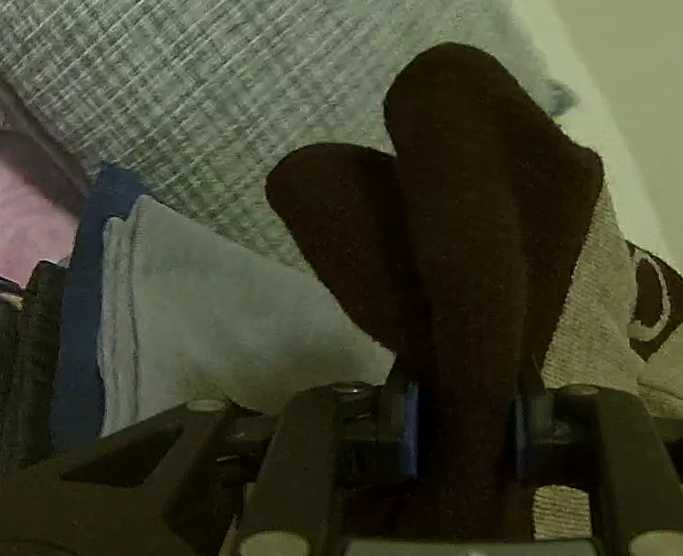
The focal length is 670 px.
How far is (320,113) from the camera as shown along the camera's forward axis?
43.2cm

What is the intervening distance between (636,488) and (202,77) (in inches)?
14.43

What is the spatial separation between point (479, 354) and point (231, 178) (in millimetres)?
307

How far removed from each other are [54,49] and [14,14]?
0.115 ft

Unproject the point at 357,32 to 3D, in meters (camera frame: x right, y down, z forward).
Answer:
(0.007, -0.166, 0.430)

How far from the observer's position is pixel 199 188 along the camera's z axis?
15.15 inches

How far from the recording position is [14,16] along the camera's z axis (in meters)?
0.343

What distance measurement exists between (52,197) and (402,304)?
0.392 m

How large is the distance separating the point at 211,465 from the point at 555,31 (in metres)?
0.776

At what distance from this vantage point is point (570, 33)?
0.753 metres

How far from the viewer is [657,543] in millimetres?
59

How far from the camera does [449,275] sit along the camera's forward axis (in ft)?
0.383

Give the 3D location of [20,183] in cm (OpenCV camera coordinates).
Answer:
(-22.8, -5.9, 42.5)

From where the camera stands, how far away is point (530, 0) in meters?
0.734

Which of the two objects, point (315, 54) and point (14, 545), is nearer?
point (14, 545)

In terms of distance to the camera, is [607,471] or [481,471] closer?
[607,471]

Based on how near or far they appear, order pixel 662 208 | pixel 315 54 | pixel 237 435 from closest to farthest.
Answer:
pixel 237 435, pixel 315 54, pixel 662 208

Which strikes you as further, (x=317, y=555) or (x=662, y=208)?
(x=662, y=208)

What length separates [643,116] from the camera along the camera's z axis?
69.2 centimetres

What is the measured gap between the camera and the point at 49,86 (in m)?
0.368

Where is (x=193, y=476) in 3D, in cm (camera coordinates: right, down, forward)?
(-2.0, 2.6, 8.2)

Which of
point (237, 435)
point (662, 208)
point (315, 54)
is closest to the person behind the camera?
point (237, 435)
